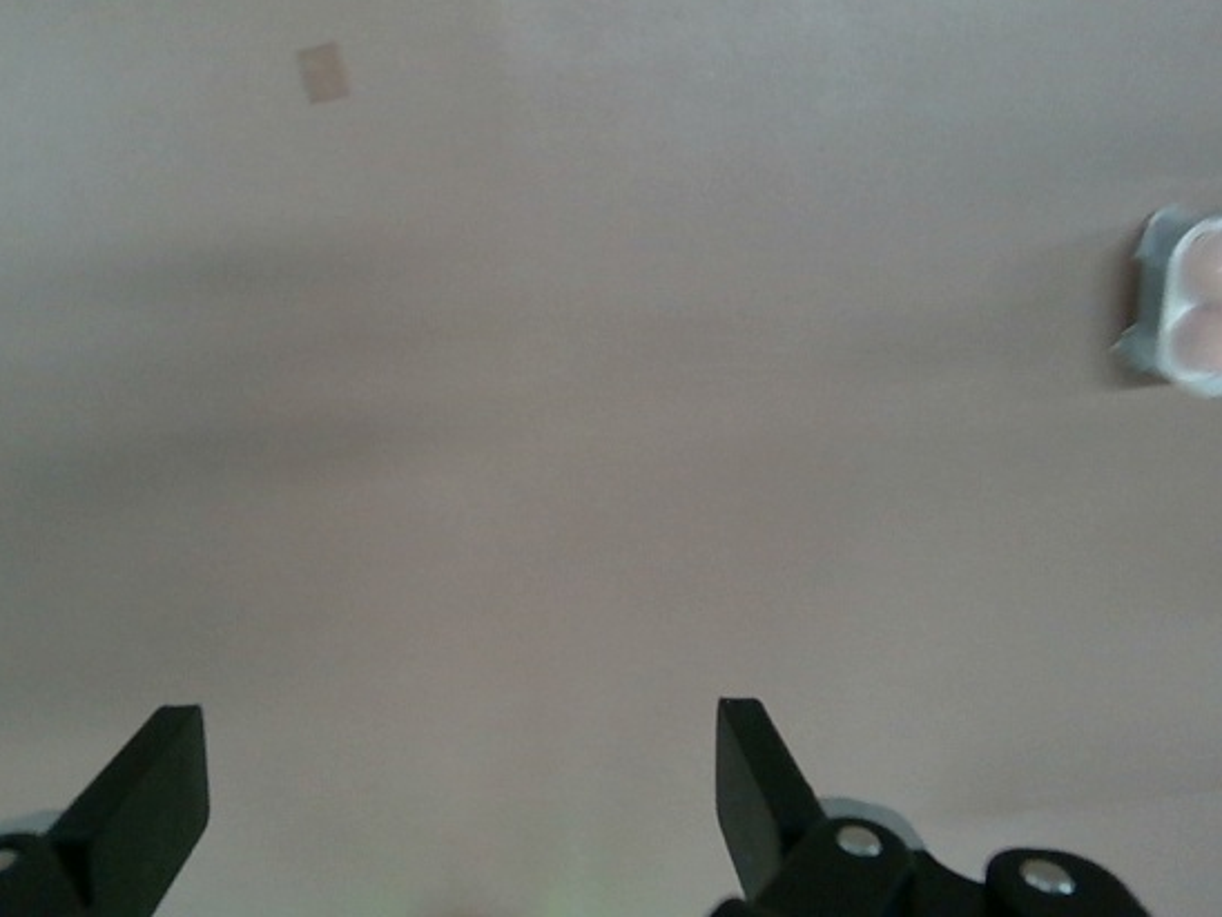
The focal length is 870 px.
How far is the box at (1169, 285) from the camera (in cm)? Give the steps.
Actual span ≈ 10.4 cm
Edge pixels: (1169, 208), (1169, 382)
Apparent span = 382 − 208 = 174 px
Depth = focal length × actual span / apparent span = 870 × 10.4 / 174 = 52.0 cm
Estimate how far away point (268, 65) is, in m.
0.48
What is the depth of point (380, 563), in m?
0.58
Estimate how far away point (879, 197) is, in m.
0.51
